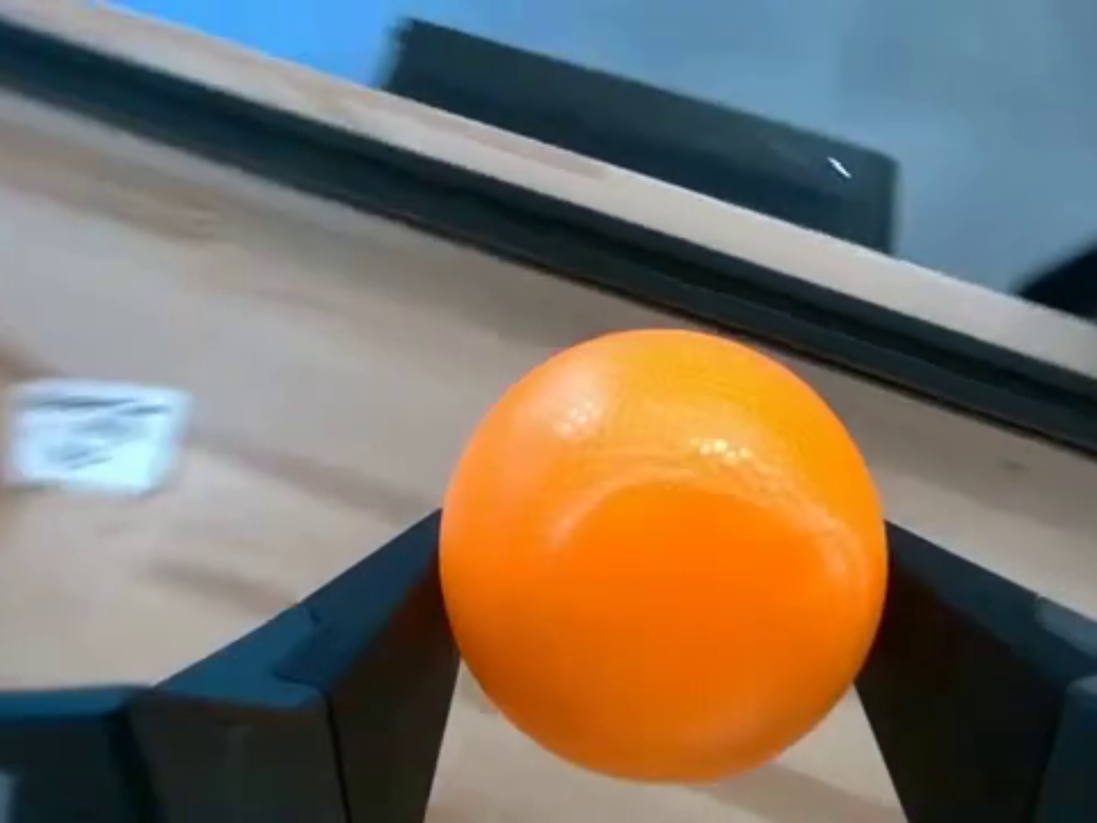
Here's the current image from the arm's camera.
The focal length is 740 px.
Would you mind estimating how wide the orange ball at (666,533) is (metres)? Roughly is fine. 0.05m.
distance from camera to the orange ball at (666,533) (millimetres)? 72mm.
